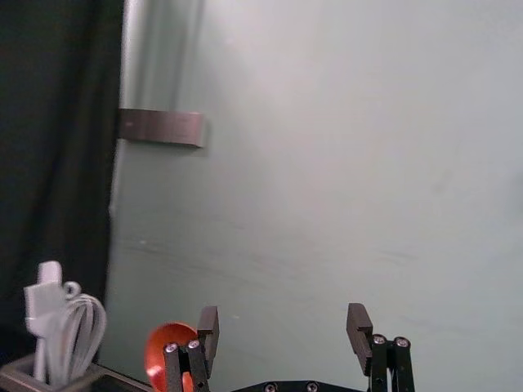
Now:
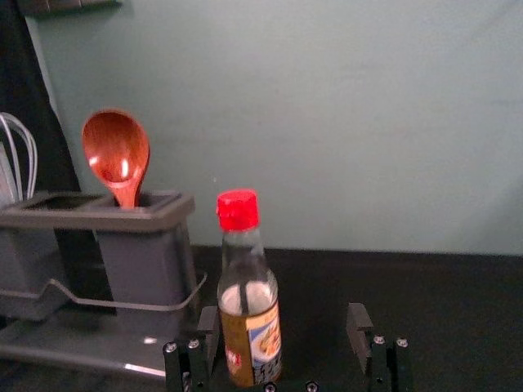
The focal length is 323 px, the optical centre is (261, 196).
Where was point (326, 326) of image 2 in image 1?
out of view
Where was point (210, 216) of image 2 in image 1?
[222, 351]
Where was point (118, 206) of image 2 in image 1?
out of view
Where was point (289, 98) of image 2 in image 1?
[326, 262]
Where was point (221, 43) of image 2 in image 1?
[275, 199]
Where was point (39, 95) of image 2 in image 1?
[105, 199]
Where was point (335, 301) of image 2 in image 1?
out of view
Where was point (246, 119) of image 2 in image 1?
[281, 270]
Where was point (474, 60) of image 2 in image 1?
[510, 276]
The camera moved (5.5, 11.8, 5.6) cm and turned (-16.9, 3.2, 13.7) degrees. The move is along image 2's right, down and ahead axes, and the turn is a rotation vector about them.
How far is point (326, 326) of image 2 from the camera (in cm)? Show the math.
Same point in image 1: out of view, so can't triangulate
Depth ~ 35.4 cm
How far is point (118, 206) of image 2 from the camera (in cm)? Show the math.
Same point in image 1: out of view, so can't triangulate
Depth ~ 29.0 cm
